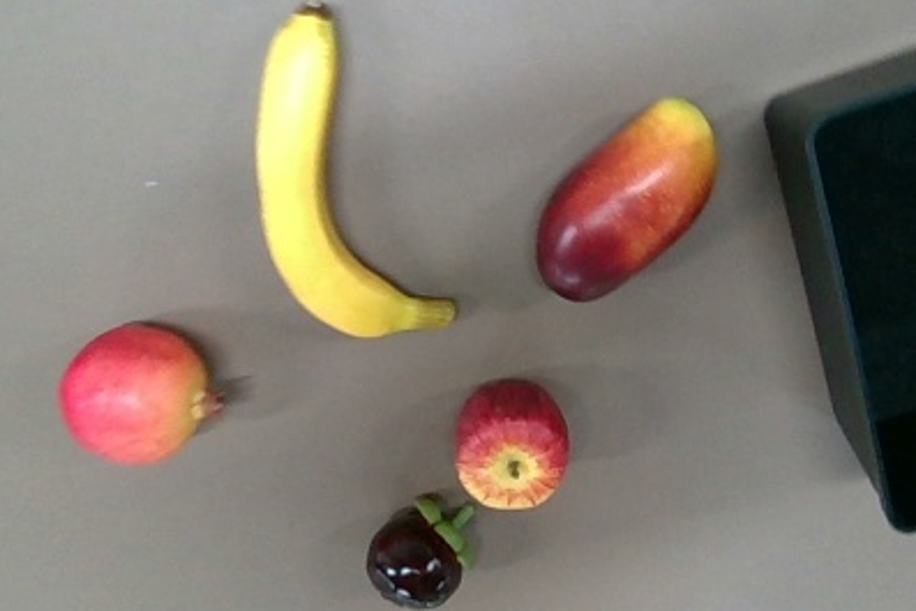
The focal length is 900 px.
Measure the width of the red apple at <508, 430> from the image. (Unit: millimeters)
63 millimeters.
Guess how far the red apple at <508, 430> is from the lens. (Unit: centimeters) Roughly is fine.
50 centimeters.
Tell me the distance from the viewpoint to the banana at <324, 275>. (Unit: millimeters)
490 millimeters.
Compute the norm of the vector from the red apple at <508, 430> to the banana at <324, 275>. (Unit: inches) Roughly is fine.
5 inches.
